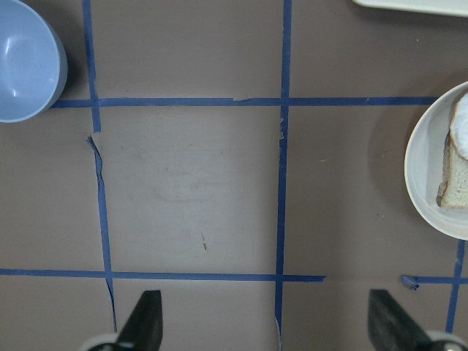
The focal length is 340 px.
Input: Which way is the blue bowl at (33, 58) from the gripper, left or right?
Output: left
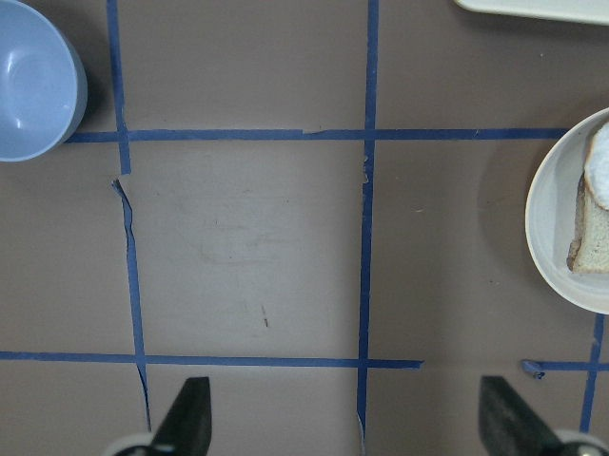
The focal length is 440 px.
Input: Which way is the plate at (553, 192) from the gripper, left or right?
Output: right
